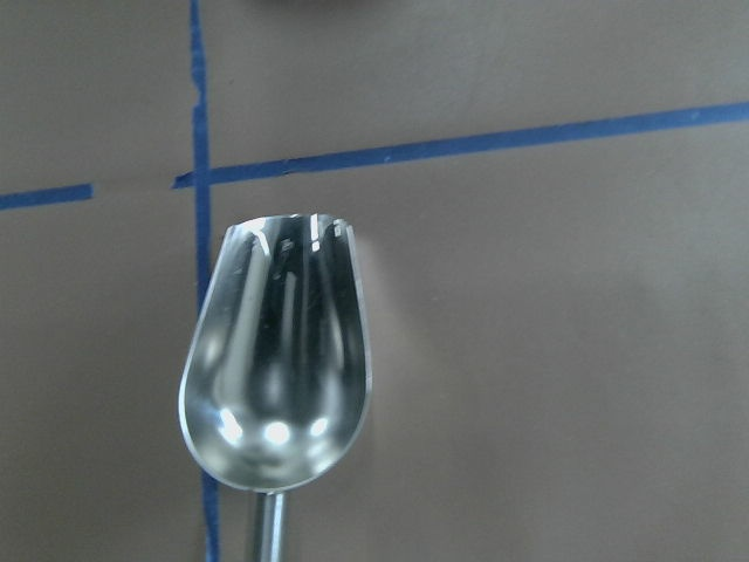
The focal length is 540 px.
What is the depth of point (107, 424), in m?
0.325
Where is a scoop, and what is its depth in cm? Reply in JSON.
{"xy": [274, 389], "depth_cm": 28.6}
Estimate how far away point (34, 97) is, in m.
0.351
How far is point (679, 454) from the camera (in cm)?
28.4
